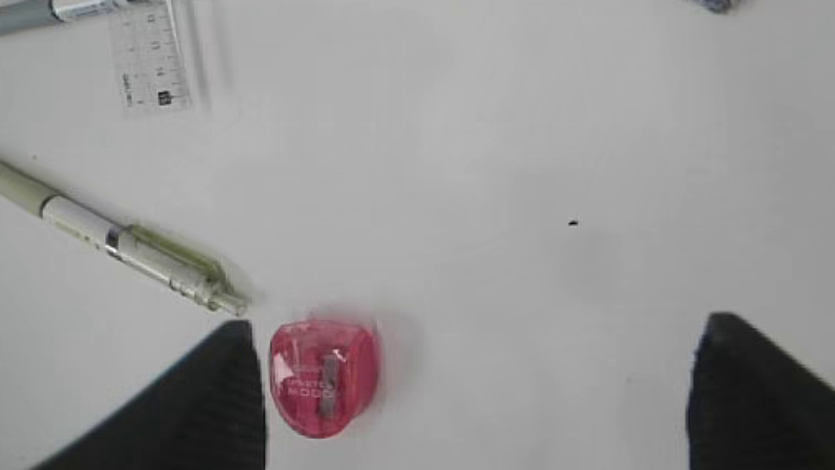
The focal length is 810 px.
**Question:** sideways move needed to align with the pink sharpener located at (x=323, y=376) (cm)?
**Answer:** Left: 5.1 cm.

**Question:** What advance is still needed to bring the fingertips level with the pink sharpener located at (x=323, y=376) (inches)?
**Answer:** 5.4 in.

